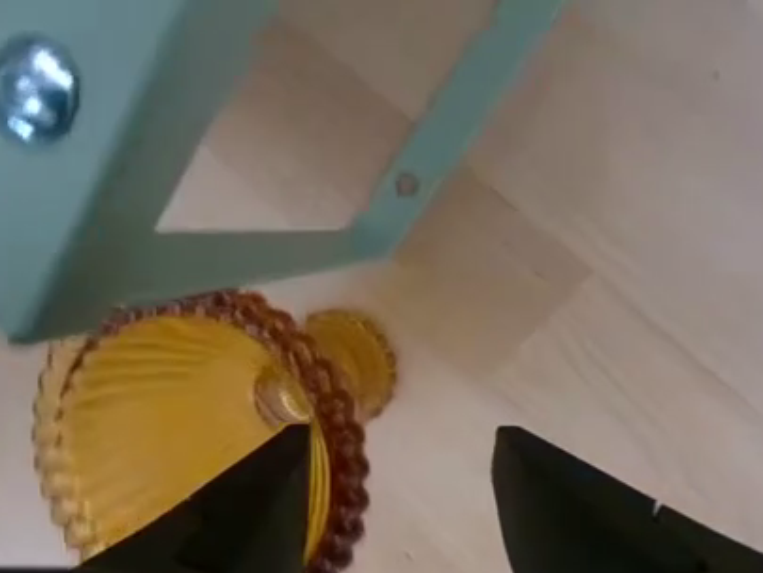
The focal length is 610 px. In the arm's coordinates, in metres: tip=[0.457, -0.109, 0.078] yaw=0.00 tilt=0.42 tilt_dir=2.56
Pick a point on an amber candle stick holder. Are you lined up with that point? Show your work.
Amber candle stick holder: at (170, 392)
Going straight down, the gripper lands at: (471, 379)
Error right in the image: about -0.049 m
Error up in the image: about 0.008 m, ignoring height (the point only appears below the landing spot because of the viewpoint)
Image right, in the arm's axes = (cos(yaw), sin(yaw)) = (cos(0.00), sin(0.00)) = (1.000, 0.000)
Image up, in the arm's axes = (-sin(yaw), cos(yaw)) = (0.000, 1.000)
Move = error right * image right + error up * image up = -0.049 * (1.000, 0.000) + 0.008 * (0.000, 1.000) = (-0.049, 0.008) m
Target = tip + move = (0.457, -0.109) + (-0.049, 0.008) = (0.408, -0.101) m
Length of the move = sqrt((-0.049)^2 + 0.008^2) = 0.050 m
Lined up (within 0.02 m)? 0.050 >= 0.02, so no
